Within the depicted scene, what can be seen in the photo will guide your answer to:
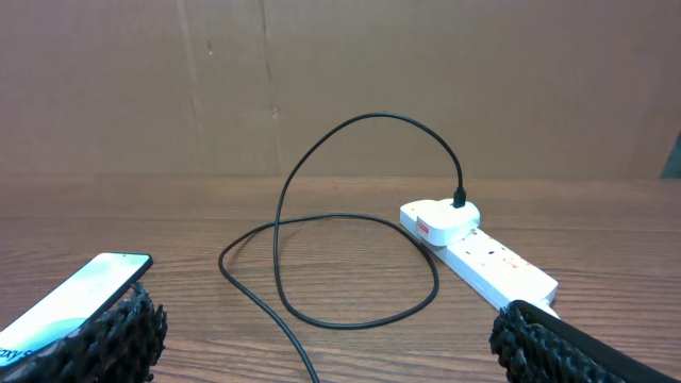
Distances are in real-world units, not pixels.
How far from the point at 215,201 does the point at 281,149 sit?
0.496ft

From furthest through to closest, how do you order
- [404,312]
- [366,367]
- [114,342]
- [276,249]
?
[276,249], [404,312], [366,367], [114,342]

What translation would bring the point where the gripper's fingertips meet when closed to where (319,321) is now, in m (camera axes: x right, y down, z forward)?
(-0.016, 0.090, 0.231)

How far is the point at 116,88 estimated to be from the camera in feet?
2.021

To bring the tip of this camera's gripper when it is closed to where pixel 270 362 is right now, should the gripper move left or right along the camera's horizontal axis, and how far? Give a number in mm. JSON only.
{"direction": "left", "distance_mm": 56}

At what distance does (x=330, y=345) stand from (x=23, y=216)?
1.812 ft

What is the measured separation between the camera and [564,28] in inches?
19.76

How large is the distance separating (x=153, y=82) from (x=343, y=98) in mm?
336

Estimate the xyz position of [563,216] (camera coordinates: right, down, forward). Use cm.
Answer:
(31.7, 3.7, 48.0)

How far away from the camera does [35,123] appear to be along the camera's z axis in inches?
26.06

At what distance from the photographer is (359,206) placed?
20.83 inches

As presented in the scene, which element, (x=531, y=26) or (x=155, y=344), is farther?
(x=531, y=26)

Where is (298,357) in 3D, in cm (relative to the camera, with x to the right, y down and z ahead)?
(-3.3, 14.3, 29.4)

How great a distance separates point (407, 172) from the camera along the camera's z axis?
625 mm

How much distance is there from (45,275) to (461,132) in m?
0.618

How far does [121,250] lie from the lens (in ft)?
1.464

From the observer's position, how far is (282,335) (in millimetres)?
315

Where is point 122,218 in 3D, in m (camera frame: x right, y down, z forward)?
(-0.327, 0.043, 0.523)

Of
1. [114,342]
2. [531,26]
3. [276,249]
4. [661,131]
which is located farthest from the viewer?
[661,131]

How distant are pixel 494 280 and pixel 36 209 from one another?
68.9cm

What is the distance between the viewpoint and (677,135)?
0.549 metres

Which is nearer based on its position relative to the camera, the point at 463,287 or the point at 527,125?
the point at 463,287

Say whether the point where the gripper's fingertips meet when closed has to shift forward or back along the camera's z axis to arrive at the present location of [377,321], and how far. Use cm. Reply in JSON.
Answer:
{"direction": "forward", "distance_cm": 22.9}

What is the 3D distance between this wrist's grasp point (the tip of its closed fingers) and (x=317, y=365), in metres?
0.222

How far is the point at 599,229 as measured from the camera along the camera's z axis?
449 millimetres

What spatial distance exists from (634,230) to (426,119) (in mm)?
323
